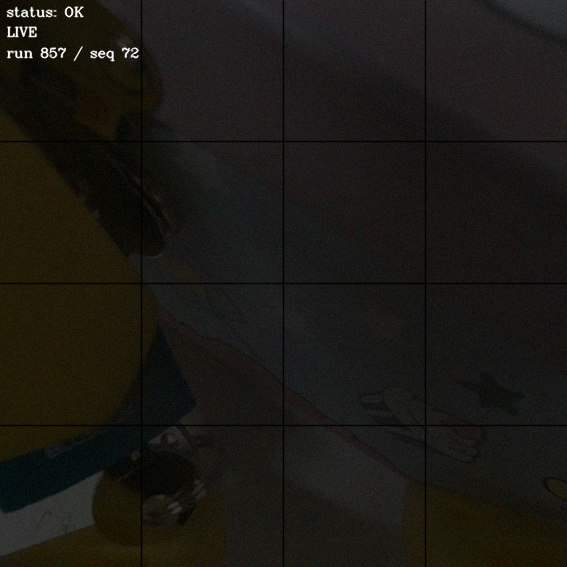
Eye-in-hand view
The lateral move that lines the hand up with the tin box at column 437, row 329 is 0.011m to the right.
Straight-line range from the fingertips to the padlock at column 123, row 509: 0.037m.
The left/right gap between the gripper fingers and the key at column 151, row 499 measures 0.022m to the left.
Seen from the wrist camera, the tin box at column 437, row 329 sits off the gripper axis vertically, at 0.048m up.
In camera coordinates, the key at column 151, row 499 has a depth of 0.068m.
